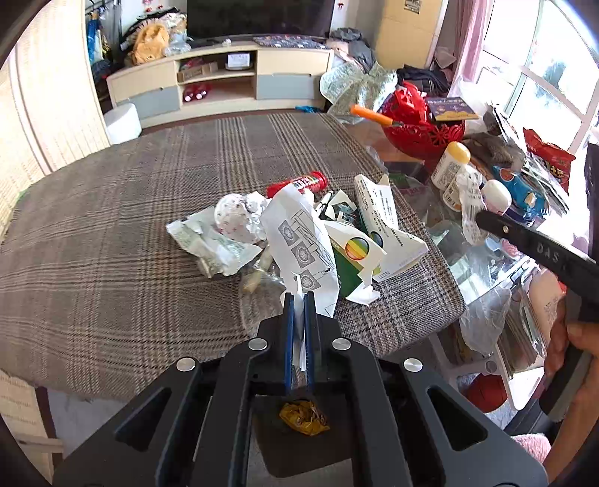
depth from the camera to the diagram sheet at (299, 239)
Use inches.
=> 5.5 in
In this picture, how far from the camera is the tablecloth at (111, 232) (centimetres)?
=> 26.0 cm
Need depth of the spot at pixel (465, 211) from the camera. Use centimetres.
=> 18.3 cm
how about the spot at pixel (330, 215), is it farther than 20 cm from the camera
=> Yep
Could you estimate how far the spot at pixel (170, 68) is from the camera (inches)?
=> 36.2 in
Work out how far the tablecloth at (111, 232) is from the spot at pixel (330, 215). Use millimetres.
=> 321 mm
